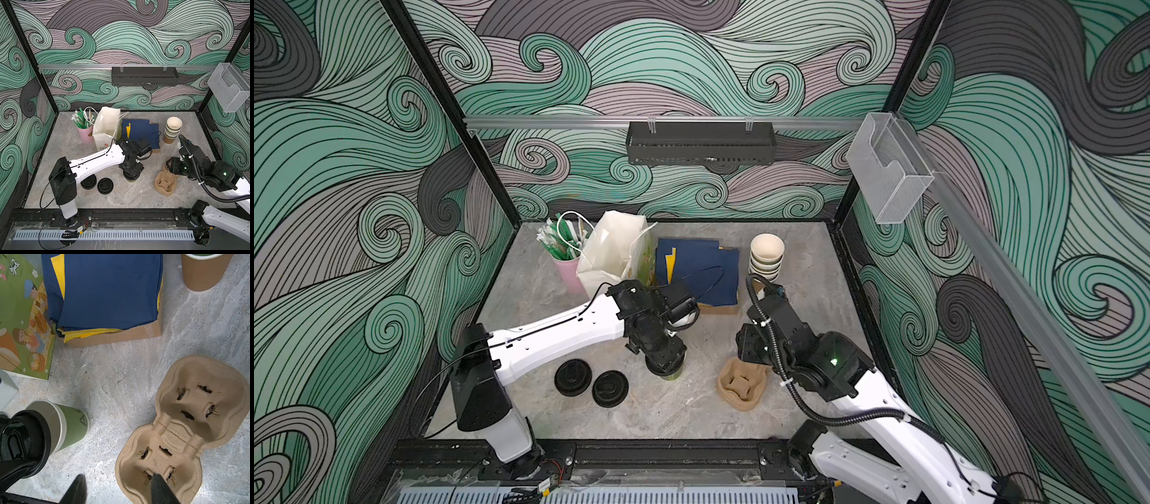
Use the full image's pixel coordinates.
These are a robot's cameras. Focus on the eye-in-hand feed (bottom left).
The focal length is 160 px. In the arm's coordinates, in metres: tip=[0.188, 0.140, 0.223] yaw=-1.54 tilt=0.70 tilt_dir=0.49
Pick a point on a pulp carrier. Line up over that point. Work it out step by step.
Pulp carrier: at (204, 409)
Going straight down, the gripper lands at: (153, 441)
Error right in the picture ≈ 0.075 m
Error up in the picture ≈ 0.047 m
Picture right, in the arm's axes = (cos(yaw), sin(yaw)) = (cos(-1.54), sin(-1.54)) = (0.031, -1.000)
Picture up, in the arm's axes = (-sin(yaw), cos(yaw)) = (1.000, 0.031)
Move = error right × picture right + error up × picture up = 0.075 × (0.031, -1.000) + 0.047 × (1.000, 0.031) = (0.049, -0.074) m
Goal = tip + move = (0.188, 0.140) + (0.049, -0.074) = (0.237, 0.066) m
Length of the move = √(0.049² + (-0.074)²) = 0.089 m
Lined up before moving (within 0.02 m)? 0.089 ≥ 0.02, so no
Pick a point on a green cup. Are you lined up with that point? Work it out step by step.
Green cup: at (72, 424)
Going straight down, the gripper lands at: (153, 441)
Error right in the picture ≈ -0.132 m
Error up in the picture ≈ 0.025 m
Picture right, in the arm's axes = (cos(yaw), sin(yaw)) = (cos(-1.54), sin(-1.54)) = (0.031, -1.000)
Picture up, in the arm's axes = (-sin(yaw), cos(yaw)) = (1.000, 0.031)
Move = error right × picture right + error up × picture up = -0.132 × (0.031, -1.000) + 0.025 × (1.000, 0.031) = (0.021, 0.133) m
Goal = tip + move = (0.188, 0.140) + (0.021, 0.133) = (0.209, 0.273) m
Length of the move = √(0.021² + 0.133²) = 0.135 m
Lined up (within 0.02 m)? 0.135 ≥ 0.02, so no
